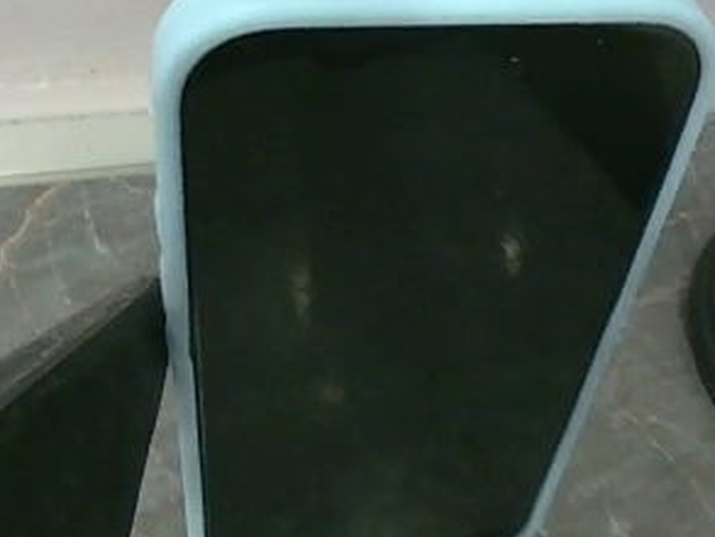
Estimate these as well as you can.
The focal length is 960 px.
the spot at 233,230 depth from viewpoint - 12.7 centimeters
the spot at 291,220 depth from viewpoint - 12.7 centimeters
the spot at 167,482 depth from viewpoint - 27.4 centimeters
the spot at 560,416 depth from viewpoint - 17.7 centimeters
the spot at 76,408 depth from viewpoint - 11.9 centimeters
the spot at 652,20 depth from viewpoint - 11.0 centimeters
